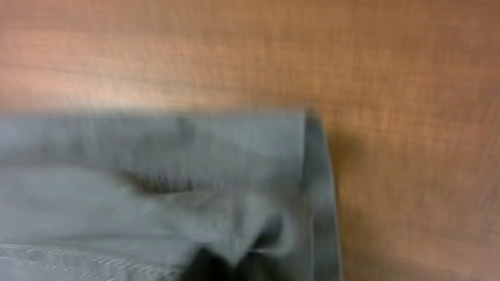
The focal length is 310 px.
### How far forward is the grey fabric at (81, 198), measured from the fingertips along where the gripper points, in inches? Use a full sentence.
Along the gripper's pointing direction, the grey fabric at (81, 198) lies ahead of the fingertips by 2.5 inches.

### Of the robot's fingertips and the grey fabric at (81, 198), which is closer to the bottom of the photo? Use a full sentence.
The robot's fingertips are closer to the bottom edge than the grey fabric at (81, 198).

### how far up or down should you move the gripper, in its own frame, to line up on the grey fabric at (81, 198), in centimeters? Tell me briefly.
Shift 2.3 centimeters down.

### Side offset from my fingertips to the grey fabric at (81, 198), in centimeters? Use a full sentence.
For the fingers to line up with the grey fabric at (81, 198), the hand should shift 7.9 centimeters to the left.

